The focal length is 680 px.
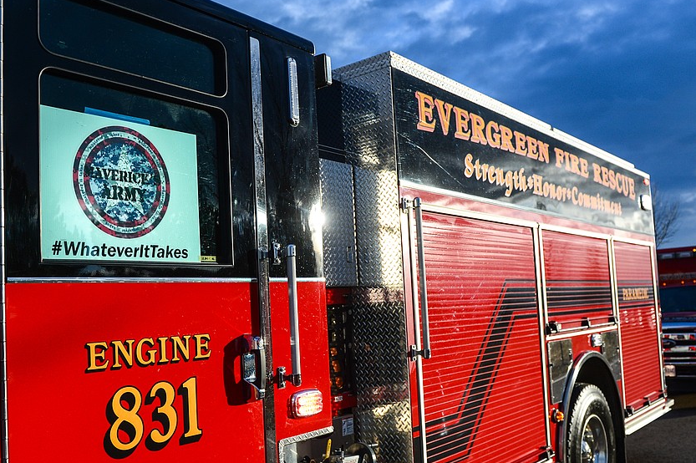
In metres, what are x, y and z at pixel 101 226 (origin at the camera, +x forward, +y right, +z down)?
(2.09, -0.77, -0.01)

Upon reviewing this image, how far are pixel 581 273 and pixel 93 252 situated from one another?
442 centimetres

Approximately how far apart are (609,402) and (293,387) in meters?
4.06

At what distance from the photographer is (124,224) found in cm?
216

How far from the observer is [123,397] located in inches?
81.3

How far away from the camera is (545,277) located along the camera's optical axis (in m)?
4.94

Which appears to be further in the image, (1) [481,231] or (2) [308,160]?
(1) [481,231]

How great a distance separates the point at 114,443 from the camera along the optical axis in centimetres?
202

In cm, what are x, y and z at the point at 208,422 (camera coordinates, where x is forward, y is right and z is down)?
(231, -48, 66)

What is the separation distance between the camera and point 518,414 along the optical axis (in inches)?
174

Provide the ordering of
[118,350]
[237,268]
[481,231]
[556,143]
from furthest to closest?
[556,143], [481,231], [237,268], [118,350]

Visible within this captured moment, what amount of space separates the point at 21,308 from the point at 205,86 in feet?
3.49

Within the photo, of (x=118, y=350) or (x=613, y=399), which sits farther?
(x=613, y=399)

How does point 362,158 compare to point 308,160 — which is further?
point 362,158

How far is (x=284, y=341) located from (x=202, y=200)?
25.5 inches

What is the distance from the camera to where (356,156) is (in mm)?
3620

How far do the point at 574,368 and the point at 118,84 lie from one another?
416 cm

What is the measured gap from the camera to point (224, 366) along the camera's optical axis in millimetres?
2394

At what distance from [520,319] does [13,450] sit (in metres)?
3.44

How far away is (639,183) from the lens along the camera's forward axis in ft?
24.7

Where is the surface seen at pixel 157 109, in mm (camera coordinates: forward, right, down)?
(2311, -650, -418)

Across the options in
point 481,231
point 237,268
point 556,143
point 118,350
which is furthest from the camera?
point 556,143

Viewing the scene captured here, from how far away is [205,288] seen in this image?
2373 millimetres
